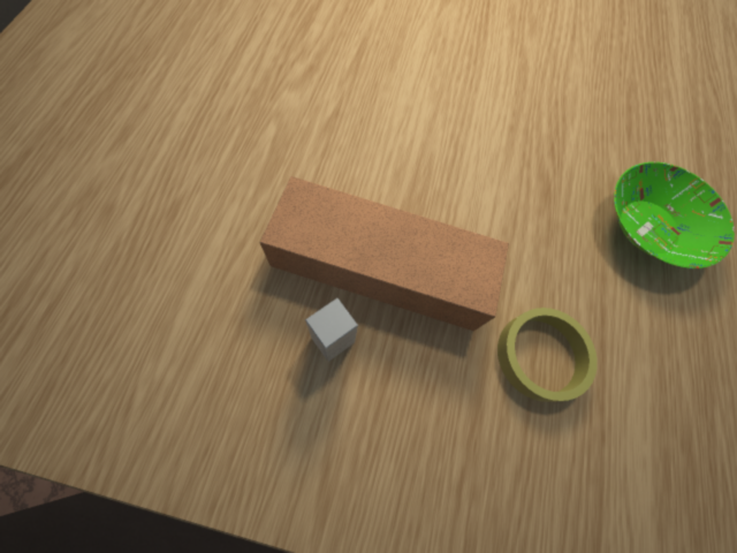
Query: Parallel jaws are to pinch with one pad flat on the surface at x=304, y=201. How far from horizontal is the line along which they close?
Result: 90 deg
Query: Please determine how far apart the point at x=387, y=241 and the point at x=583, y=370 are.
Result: 236 mm
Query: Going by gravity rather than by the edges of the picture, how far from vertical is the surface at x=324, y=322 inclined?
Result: 90 deg
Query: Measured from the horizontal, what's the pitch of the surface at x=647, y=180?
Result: 47 deg
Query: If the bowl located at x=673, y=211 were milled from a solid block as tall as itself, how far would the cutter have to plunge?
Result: 35 mm
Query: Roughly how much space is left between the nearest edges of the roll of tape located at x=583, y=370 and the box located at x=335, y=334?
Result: 150 mm
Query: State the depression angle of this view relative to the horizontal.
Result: 69 deg
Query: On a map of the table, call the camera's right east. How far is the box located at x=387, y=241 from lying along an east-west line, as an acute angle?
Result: 17 deg
